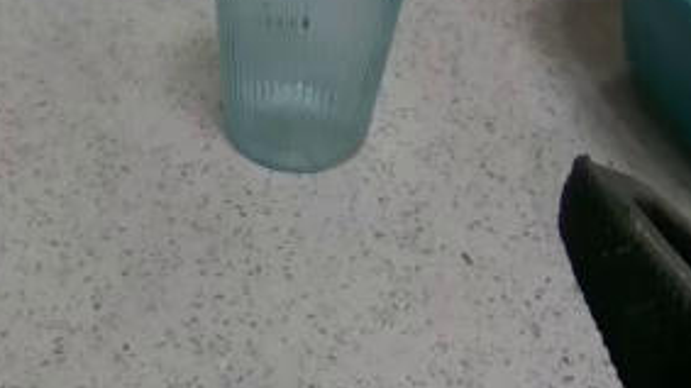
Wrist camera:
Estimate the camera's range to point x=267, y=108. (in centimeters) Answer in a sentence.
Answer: From where the picture was taken, point x=267, y=108 is about 34.8 centimeters away.
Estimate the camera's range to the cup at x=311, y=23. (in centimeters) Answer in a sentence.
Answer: From where the picture was taken, the cup at x=311, y=23 is about 31.2 centimeters away.
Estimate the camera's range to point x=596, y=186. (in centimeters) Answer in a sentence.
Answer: From where the picture was taken, point x=596, y=186 is about 12.1 centimeters away.
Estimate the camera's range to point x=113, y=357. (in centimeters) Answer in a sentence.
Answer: From where the picture was taken, point x=113, y=357 is about 28.8 centimeters away.
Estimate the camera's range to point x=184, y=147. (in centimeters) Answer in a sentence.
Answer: From where the picture was taken, point x=184, y=147 is about 37.8 centimeters away.
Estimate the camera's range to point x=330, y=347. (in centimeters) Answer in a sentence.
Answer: From where the picture was taken, point x=330, y=347 is about 30.4 centimeters away.
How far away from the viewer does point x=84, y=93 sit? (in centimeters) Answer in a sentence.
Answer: From the lens, point x=84, y=93 is about 40.0 centimeters away.
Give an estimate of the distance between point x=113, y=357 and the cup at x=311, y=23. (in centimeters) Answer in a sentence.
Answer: The straight-line distance between point x=113, y=357 and the cup at x=311, y=23 is 15.0 centimeters.
